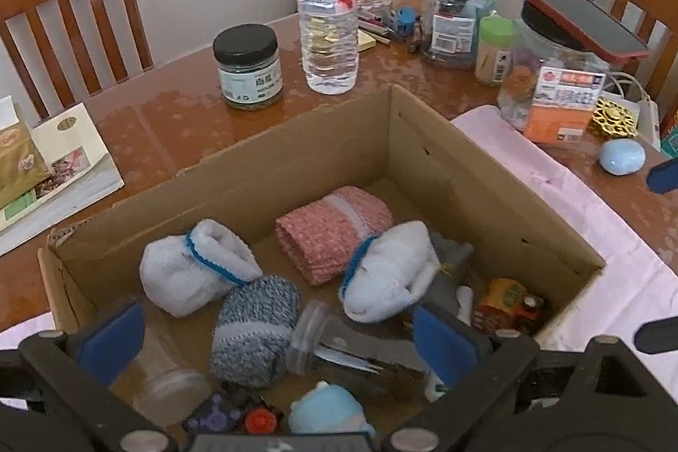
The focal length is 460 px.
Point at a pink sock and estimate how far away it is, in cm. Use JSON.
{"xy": [335, 227], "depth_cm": 34.8}
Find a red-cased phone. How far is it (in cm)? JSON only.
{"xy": [573, 13], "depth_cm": 32.9}
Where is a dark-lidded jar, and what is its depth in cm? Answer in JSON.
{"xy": [247, 66], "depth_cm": 47.3}
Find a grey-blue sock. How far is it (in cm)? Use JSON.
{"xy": [255, 326], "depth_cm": 29.3}
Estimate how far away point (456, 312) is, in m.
0.289
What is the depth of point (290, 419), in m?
0.259
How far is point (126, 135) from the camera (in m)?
0.517
